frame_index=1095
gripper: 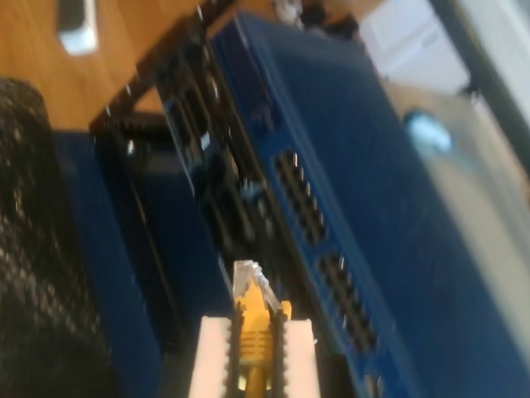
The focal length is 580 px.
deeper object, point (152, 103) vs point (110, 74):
point (110, 74)
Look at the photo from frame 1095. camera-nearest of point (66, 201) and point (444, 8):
point (444, 8)
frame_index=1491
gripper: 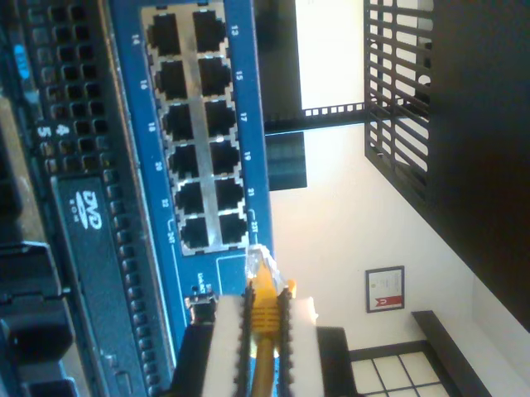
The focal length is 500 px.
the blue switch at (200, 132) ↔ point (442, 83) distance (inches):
11
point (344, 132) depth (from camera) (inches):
112
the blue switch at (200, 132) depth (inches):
7
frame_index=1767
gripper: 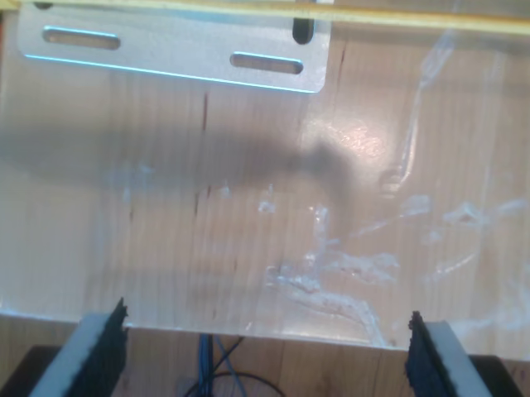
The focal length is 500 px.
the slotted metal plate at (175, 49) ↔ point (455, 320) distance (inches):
7
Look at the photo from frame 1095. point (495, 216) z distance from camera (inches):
33
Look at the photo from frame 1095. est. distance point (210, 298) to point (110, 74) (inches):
62
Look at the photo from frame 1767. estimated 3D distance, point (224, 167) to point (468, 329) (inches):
5
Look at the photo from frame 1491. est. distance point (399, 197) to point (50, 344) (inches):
118
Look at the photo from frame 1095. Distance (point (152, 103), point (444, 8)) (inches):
14
